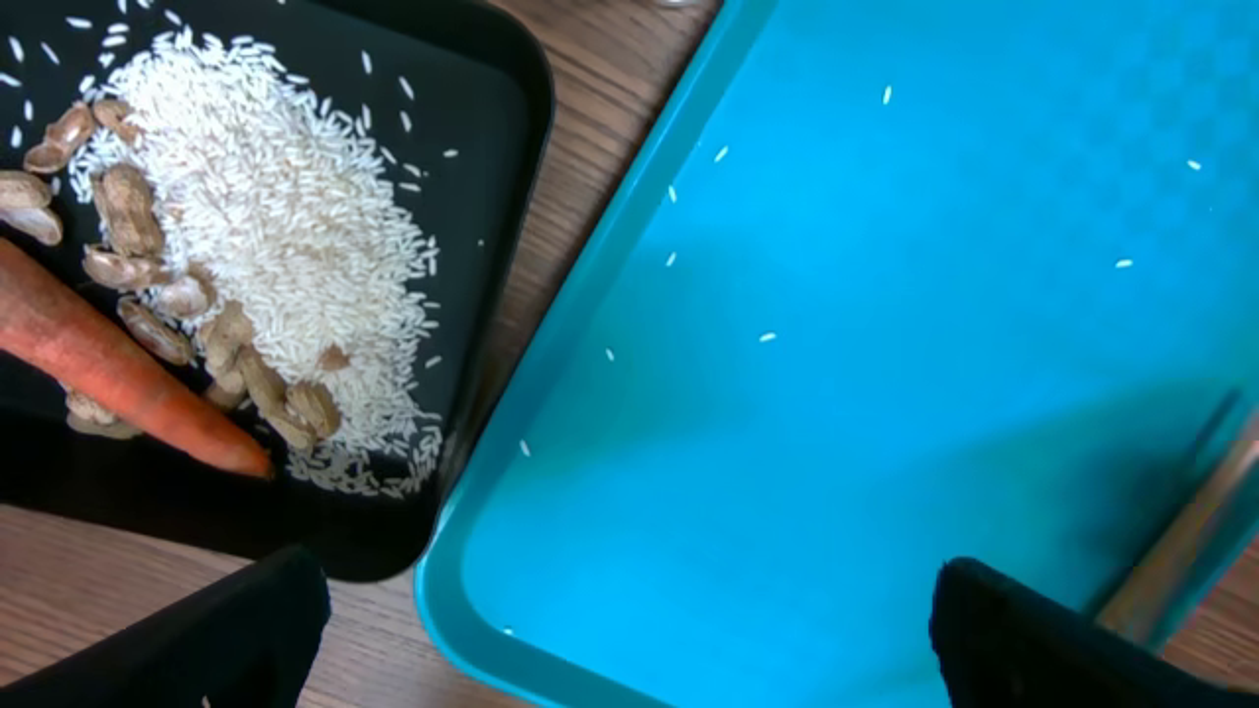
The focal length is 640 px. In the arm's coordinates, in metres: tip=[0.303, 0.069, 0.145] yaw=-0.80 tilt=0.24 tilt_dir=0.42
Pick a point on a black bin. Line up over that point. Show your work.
Black bin: at (484, 79)
Where the gripper would land: (595, 355)
Error right in the image ≈ -0.037 m
Error up in the image ≈ 0.096 m
Image right, in the arm's axes = (cos(yaw), sin(yaw)) = (cos(-0.80), sin(-0.80)) = (0.697, -0.717)
Image up, in the arm's axes = (-sin(yaw), cos(yaw)) = (0.717, 0.697)
Move = error right · image right + error up · image up = -0.037 · (0.697, -0.717) + 0.096 · (0.717, 0.697) = (0.043, 0.093) m
Target = tip + move = (0.303, 0.069) + (0.043, 0.093) = (0.346, 0.162) m
Distance to move = √(0.043² + 0.093²) = 0.102 m
Lined up already (within 0.02 m)? 0.102 ≥ 0.02, so no
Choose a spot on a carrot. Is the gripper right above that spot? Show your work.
Carrot: at (138, 374)
Where the gripper would land: (595, 355)
Error right in the image ≈ -0.153 m
Error up in the image ≈ -0.002 m
Image right, in the arm's axes = (cos(yaw), sin(yaw)) = (cos(-0.80), sin(-0.80)) = (0.697, -0.717)
Image up, in the arm's axes = (-sin(yaw), cos(yaw)) = (0.717, 0.697)
Move = error right · image right + error up · image up = -0.153 · (0.697, -0.717) + (-0.002) · (0.717, 0.697) = (-0.108, 0.108) m
Target = tip + move = (0.303, 0.069) + (-0.108, 0.108) = (0.195, 0.177) m
Distance to move = √((-0.108)² + 0.108²) = 0.153 m
Lined up (within 0.02 m)? 0.153 ≥ 0.02, so no
